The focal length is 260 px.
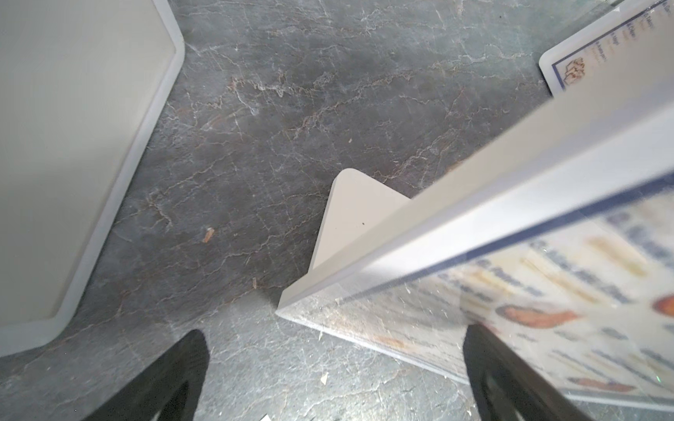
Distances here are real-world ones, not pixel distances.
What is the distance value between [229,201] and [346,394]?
0.460ft

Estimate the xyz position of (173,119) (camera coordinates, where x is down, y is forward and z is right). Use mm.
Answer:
(-54, 160, -103)

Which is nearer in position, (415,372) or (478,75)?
(415,372)

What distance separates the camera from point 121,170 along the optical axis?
14.1 centimetres

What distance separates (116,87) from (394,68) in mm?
211

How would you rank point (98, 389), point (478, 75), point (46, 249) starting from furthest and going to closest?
point (478, 75) → point (98, 389) → point (46, 249)

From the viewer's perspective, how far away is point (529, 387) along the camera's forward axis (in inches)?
2.73

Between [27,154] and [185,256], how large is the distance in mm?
80

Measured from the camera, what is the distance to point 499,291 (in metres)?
0.069

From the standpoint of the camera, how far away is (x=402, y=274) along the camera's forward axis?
2.82 inches

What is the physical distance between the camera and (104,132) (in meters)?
0.116

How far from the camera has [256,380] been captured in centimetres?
15.6

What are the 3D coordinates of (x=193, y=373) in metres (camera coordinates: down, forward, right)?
(0.051, 0.089, -0.048)

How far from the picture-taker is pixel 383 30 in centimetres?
24.2

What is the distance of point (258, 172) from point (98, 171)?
0.081 meters

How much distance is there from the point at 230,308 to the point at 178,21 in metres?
0.181

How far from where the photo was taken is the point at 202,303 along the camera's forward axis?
151 millimetres

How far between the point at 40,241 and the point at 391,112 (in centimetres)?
22.8

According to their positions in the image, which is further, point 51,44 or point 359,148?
point 359,148

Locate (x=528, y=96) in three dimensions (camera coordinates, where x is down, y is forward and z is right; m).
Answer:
(-0.131, 0.315, 0.233)

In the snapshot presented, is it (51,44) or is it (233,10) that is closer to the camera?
(51,44)

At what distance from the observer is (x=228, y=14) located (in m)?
0.185

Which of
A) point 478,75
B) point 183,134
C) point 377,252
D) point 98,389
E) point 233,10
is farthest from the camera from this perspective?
point 478,75
